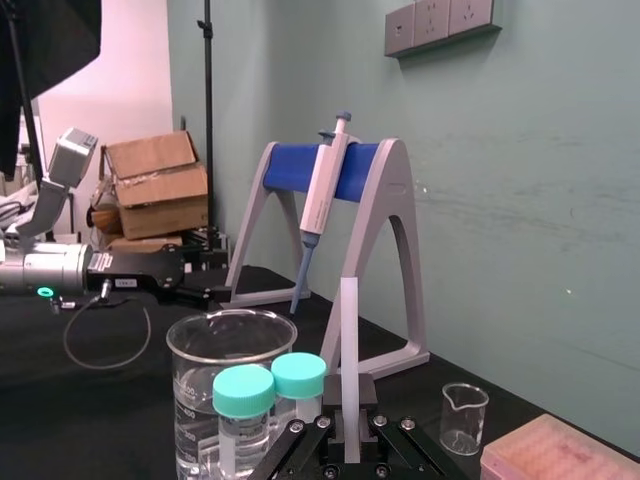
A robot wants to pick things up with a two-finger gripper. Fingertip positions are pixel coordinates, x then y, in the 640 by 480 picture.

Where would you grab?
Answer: [[427, 415], [496, 433]]

